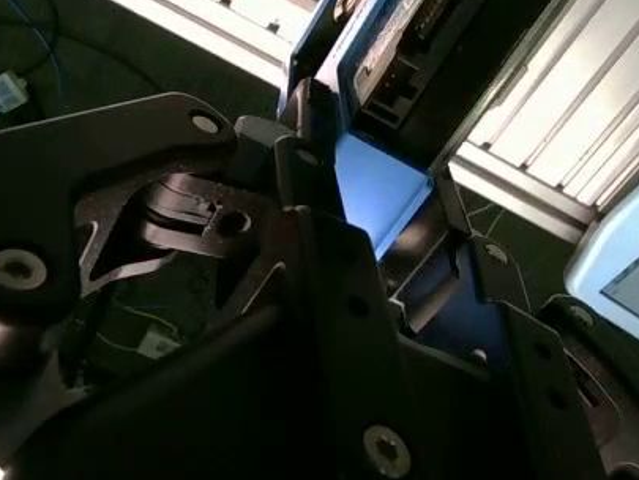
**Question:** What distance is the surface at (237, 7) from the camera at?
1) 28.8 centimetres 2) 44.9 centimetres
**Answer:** 2

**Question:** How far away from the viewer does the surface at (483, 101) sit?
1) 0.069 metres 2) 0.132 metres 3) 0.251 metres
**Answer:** 2

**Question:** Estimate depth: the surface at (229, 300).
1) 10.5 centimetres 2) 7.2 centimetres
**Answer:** 1

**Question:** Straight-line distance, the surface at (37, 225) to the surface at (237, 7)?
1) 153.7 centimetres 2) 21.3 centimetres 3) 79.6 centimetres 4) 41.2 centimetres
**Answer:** 4

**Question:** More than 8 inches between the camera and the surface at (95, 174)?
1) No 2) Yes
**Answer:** 1

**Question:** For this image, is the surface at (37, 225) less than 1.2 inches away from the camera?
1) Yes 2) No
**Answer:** 2

